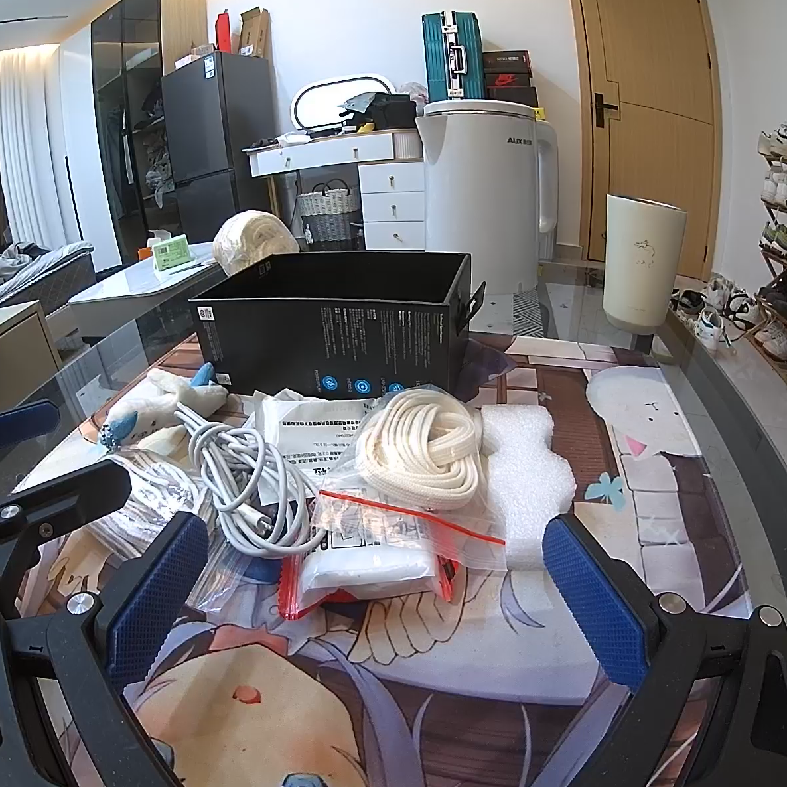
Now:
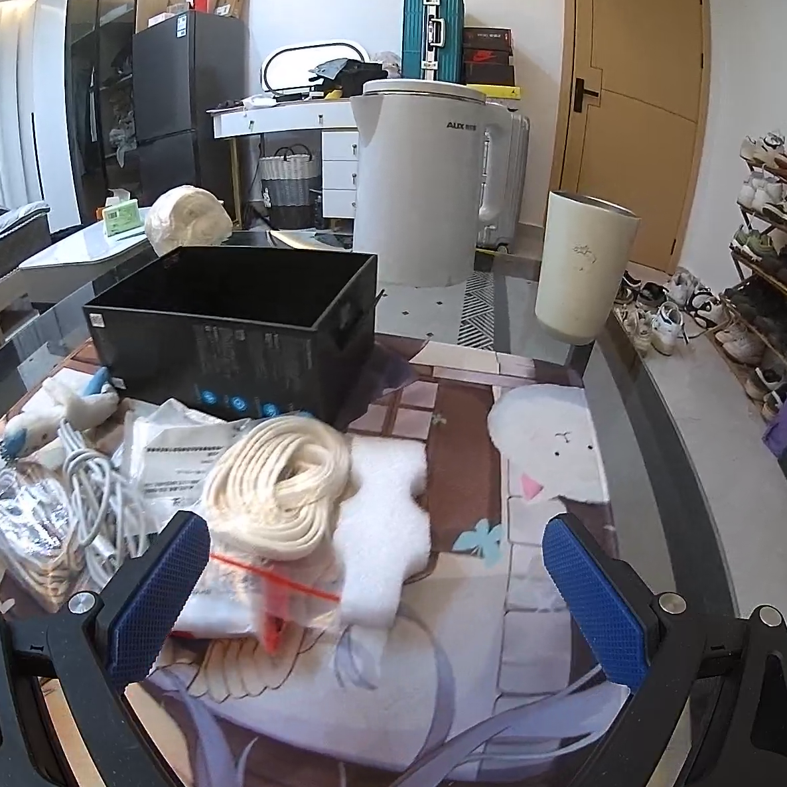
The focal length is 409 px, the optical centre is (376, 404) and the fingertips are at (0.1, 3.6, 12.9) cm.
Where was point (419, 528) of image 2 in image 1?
[563, 472]
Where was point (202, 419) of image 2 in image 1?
[326, 401]
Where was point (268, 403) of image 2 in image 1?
[393, 383]
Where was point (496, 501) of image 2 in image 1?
[611, 458]
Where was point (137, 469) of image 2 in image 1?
[273, 442]
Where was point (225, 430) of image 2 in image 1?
[357, 407]
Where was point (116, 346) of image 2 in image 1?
[224, 340]
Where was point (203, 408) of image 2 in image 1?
[322, 394]
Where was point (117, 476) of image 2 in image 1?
[265, 440]
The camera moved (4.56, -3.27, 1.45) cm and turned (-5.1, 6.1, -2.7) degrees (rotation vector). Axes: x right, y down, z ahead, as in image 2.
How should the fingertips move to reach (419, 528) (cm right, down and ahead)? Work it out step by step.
Same point in image 1: (563, 472)
Lens distortion: too large to triangulate
Depth by eye ≈ 16.2 cm
Right of the camera ≈ 1.8 cm
Down from the camera ≈ 5.1 cm
Offset = (right, down, depth) - fingertips = (1.8, 5.1, 16.2) - (0.1, 3.6, 12.9) = (1.7, 1.5, 3.3) cm
Between the fingers? no
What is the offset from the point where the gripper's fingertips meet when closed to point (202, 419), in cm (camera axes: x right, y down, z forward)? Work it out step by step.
Same point in image 1: (326, 401)
Lens distortion: too large to triangulate
Depth by eye ≈ 23.0 cm
Right of the camera ≈ -10.5 cm
Down from the camera ≈ 0.9 cm
Offset = (right, down, depth) - fingertips = (-10.5, 0.9, 23.0) - (0.1, 3.6, 12.9) = (-10.6, -2.7, 10.1) cm
Between the fingers? no
